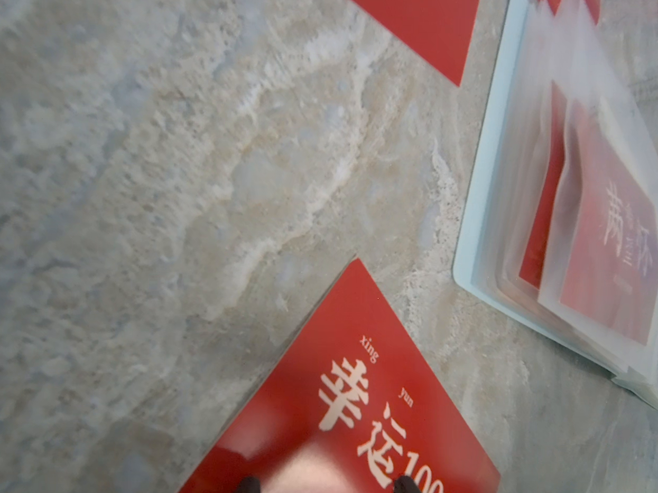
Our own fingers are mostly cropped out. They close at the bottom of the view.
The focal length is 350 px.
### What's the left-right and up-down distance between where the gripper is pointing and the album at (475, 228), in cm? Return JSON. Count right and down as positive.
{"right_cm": 6.6, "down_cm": -3.9}

